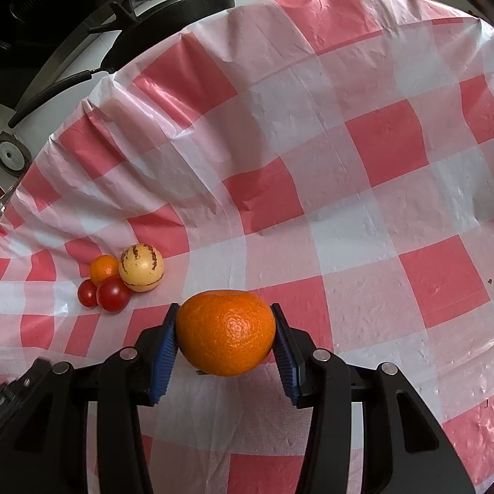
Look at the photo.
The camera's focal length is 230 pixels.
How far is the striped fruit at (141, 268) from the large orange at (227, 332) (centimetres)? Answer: 12.6 cm
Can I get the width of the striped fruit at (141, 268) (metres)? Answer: 0.043 m
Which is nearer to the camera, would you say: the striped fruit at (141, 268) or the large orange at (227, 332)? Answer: the large orange
